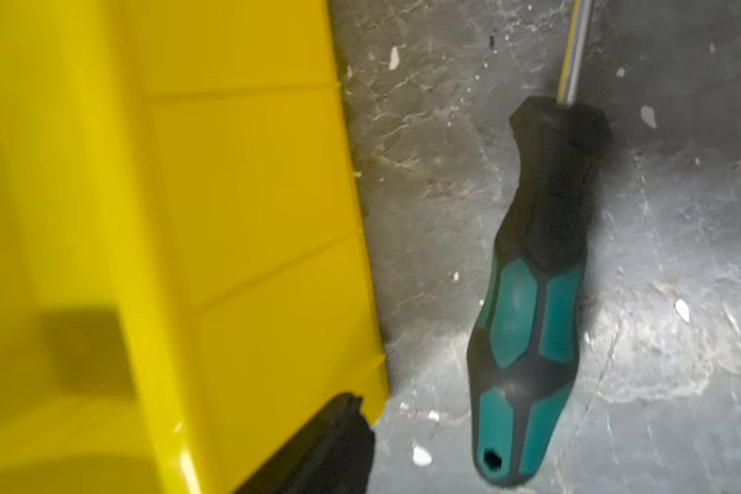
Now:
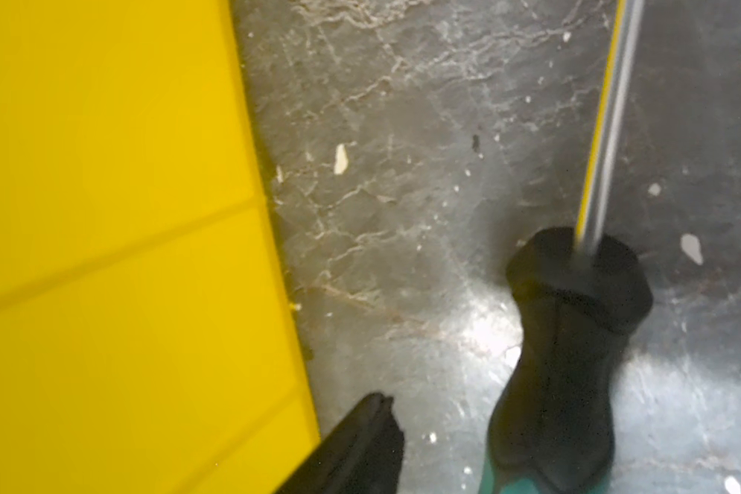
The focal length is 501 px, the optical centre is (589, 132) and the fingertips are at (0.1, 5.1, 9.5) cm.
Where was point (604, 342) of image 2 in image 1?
[577, 160]
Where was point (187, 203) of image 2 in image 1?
[291, 72]
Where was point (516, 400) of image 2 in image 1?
[514, 211]
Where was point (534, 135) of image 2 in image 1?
[534, 35]
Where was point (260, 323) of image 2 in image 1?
[333, 175]
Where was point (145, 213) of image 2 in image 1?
[268, 69]
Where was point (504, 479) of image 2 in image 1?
[504, 262]
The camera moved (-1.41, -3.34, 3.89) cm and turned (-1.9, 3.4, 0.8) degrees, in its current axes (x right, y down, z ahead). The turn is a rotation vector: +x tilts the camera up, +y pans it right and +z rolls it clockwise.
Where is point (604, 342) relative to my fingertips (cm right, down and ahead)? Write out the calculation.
Same point in image 1: (577, 160)
Lens distortion: small
Corrected for the turn = (577, 160) rotated by (1.9, -3.4, -0.8) degrees = (547, 144)
Parallax in y = 144 - 342 = -198 px
Pixels from centre = 144 - 132 = 12 px
Depth = (focal length × move down - pixels from centre × move ahead) / parallax = (501 × (-3.34) - 12 × 3.89) / (-198) = (-1673.34 - 46.68) / (-198) = -1720.02 / (-198) = 8.7 cm
Right of the camera ≈ 0.2 cm
Down from the camera ≈ 3.4 cm
Offset = (right, down, depth) - fingertips = (0.2, 3.4, 8.7) - (0.1, 5.1, 9.5) = (0.1, -1.7, -0.8) cm
Would closing now pinch that exact spot? no
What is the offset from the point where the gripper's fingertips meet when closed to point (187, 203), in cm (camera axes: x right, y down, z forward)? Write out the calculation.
Same point in image 1: (291, 72)
Lens distortion: small
Corrected for the turn = (291, 72) rotated by (1.9, -3.4, -0.8) degrees = (247, 57)
Parallax in y = 57 - 203 = -146 px
Pixels from centre = 57 - 132 = -75 px
Depth = (focal length × move down - pixels from centre × move ahead) / parallax = (501 × (-3.34) - (-75) × 3.89) / (-146) = (-1673.34 - (-291.75)) / (-146) = -1381.59 / (-146) = 9.5 cm
Right of the camera = (x - centre x) × depth / focal length = (187 - 589) × 9.5 / 501 = -7.6 cm
Down from the camera = (y - centre y) × depth / focal length = (203 - 132) × 9.5 / 501 = 1.3 cm
Offset = (right, down, depth) - fingertips = (-7.6, 1.3, 9.5) - (0.1, 5.1, 9.5) = (-7.7, -3.8, 0.0) cm
Would closing now pinch that exact spot? no
